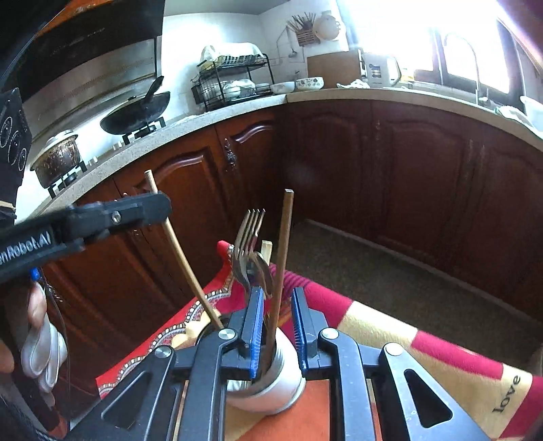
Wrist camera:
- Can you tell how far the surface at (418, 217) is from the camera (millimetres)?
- 708 millimetres from the camera.
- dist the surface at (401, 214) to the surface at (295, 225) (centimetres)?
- Somewhere around 64.9 centimetres.
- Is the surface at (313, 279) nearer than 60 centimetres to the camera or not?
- No.
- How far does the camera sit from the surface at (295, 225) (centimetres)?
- Roughly 126.8 centimetres.
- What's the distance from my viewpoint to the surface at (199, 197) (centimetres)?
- That's 71.8 centimetres.
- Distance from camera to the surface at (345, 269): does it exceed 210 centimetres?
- No.
